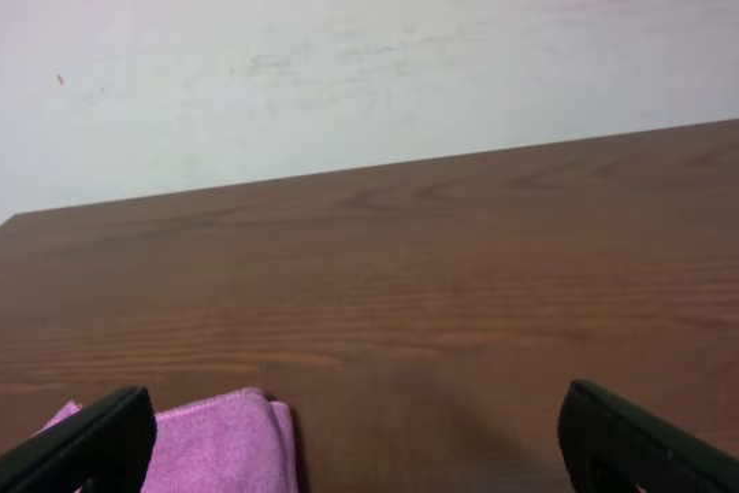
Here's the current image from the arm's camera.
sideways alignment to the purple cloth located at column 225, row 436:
2.7in left
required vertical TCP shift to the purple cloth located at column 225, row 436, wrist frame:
5.1in down
